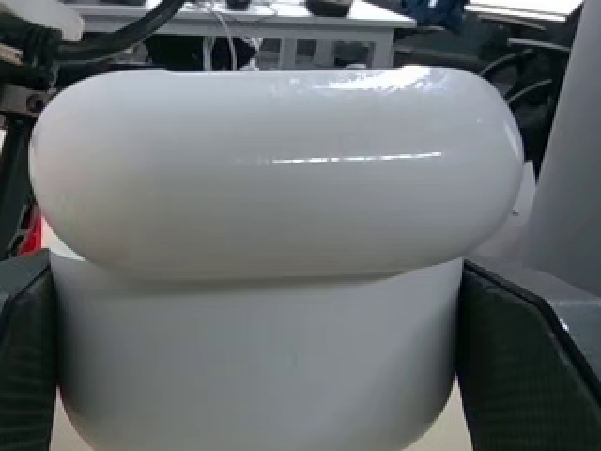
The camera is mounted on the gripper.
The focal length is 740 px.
| the white case seen at (267,256) observed depth | 8.0 cm |
| the white case seen at (267,256) to the point at (190,203) straight line | 1.1 cm |
| the point at (124,175) distance from viewpoint | 7.3 cm |
| range the point at (457,153) to the point at (395,346) | 2.5 cm |
| measured depth of the point at (367,151) | 7.8 cm |
| dist the point at (367,151) to the point at (171,318) | 3.0 cm |
| depth at the point at (457,153) | 8.0 cm |
| dist the point at (200,408) to the point at (124,175) | 3.2 cm |
